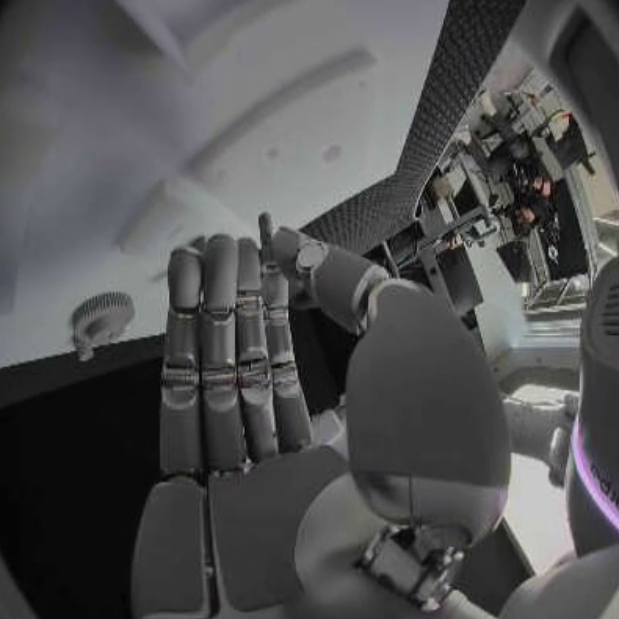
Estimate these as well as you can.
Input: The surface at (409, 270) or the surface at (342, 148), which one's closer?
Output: the surface at (342, 148)
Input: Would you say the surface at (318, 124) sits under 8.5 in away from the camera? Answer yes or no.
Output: yes
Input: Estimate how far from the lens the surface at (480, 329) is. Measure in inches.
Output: 99.3 in
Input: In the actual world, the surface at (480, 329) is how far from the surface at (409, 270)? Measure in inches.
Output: 95.0 in
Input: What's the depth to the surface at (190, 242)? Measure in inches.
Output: 5.8 in
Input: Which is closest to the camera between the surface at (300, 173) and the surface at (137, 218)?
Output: the surface at (137, 218)
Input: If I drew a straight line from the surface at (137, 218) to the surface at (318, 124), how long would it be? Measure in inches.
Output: 4.7 in
